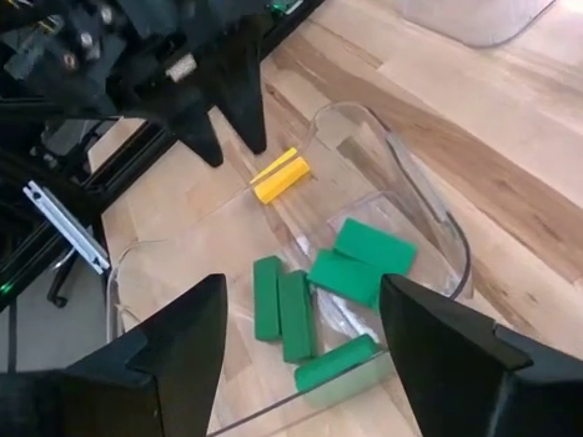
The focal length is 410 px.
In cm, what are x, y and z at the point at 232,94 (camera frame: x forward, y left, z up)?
(25.4, 3.7, 7.8)

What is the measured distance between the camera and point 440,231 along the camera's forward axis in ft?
1.075

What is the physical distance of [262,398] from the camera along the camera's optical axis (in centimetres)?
34.0

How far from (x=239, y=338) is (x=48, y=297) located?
2134 mm

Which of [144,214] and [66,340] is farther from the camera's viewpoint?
[66,340]

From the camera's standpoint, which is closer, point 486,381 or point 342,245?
point 486,381

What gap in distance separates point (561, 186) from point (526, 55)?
0.441 ft

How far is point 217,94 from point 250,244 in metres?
0.203

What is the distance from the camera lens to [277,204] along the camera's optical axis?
430 millimetres

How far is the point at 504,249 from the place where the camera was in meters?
0.297

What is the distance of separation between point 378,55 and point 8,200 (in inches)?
20.98

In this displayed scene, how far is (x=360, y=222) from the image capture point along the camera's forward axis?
338 millimetres

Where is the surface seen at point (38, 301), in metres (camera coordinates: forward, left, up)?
(2.145, 1.397, -0.457)

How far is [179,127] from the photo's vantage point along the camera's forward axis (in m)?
0.304

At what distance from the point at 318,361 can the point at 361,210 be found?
0.467 ft

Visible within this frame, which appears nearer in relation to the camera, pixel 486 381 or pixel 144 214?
pixel 486 381

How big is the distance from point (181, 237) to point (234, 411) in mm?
218

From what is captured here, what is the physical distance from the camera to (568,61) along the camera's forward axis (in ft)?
1.105

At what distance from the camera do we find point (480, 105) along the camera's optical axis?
360 mm

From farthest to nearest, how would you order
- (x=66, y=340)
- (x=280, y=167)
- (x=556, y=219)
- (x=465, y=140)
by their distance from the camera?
(x=66, y=340), (x=280, y=167), (x=465, y=140), (x=556, y=219)

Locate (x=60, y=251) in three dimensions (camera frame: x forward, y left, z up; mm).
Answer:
(617, 364, -52)

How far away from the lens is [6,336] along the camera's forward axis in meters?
2.161

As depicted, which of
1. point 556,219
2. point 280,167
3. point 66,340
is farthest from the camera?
point 66,340
